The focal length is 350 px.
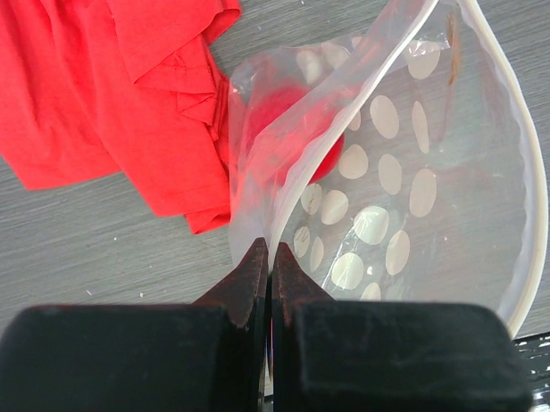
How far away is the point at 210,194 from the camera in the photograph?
32.6 centimetres

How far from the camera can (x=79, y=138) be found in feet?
1.077

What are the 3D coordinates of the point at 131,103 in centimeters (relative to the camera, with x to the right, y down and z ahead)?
(-12.4, -8.9, 30.2)

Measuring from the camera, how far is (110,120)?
1.013ft

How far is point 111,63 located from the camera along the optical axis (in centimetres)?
29.1

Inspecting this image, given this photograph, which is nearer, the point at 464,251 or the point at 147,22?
the point at 147,22

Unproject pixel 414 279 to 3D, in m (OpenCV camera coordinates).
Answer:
(0.143, 0.075, 0.358)

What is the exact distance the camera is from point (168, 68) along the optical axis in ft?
0.974

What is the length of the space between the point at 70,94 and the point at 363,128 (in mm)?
270

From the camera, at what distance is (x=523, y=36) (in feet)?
0.997

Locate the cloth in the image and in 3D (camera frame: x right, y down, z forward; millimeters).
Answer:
(103, 89), at (-149, -101, 300)

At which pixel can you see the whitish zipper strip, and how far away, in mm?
[529,205], 334 mm

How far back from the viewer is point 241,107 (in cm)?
32.1

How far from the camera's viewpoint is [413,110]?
326mm

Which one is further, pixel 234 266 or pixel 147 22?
pixel 234 266

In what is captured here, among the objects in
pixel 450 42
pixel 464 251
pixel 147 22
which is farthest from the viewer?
pixel 464 251

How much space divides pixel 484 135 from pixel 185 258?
313 mm

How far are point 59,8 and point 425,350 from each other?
362 mm

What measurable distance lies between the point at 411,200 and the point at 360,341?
1.105ft
